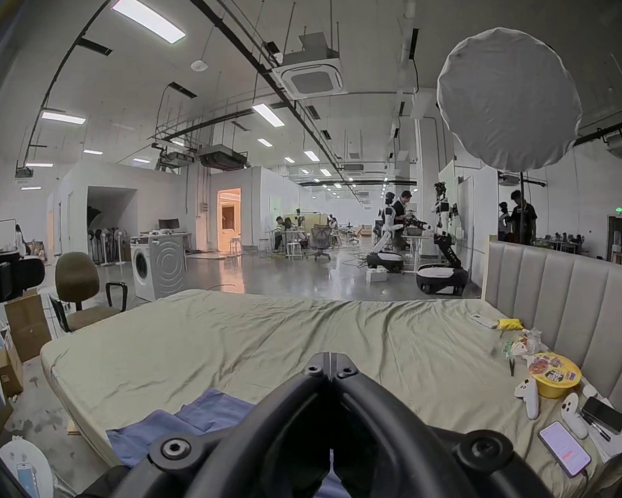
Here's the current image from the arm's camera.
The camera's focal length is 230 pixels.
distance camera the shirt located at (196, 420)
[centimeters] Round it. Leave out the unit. 37
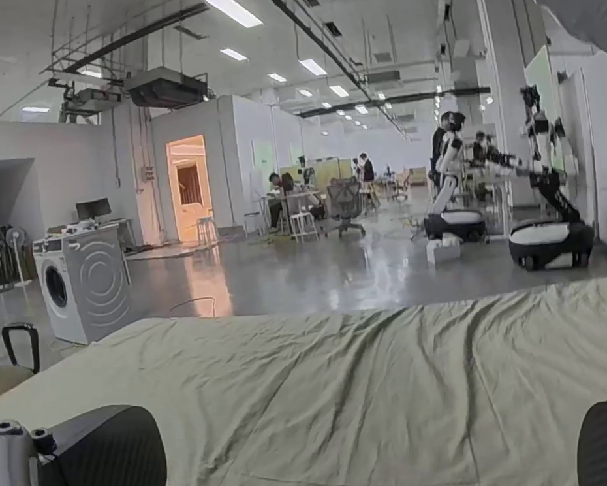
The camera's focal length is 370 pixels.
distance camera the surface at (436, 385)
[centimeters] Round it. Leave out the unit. 71
